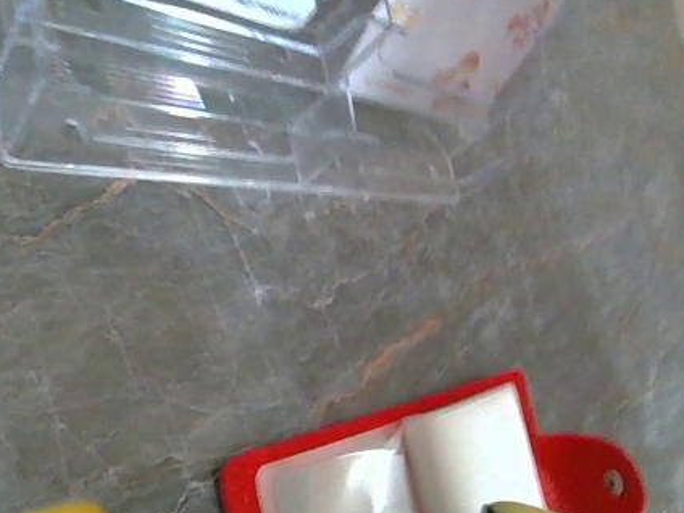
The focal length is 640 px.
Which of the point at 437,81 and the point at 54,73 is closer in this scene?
the point at 54,73

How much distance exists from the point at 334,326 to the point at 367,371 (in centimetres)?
2.0

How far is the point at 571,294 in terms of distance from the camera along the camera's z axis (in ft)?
1.155

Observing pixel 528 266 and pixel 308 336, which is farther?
pixel 528 266

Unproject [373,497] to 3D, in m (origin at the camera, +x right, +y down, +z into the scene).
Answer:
(0.010, 0.076, 0.195)

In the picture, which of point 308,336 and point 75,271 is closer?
point 75,271

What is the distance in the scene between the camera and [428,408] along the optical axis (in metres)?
0.231

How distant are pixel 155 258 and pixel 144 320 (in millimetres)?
18

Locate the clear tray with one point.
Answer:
[183, 68]

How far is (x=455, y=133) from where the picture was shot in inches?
12.14

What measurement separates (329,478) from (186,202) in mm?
93

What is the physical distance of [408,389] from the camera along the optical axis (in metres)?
0.234

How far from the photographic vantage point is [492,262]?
301 mm

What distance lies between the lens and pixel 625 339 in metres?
0.384

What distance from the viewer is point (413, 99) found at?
0.239 m

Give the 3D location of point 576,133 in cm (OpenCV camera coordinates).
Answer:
(14.8, -7.7, 42.2)

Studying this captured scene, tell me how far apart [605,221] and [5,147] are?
36.1 cm

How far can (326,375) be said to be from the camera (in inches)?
8.12
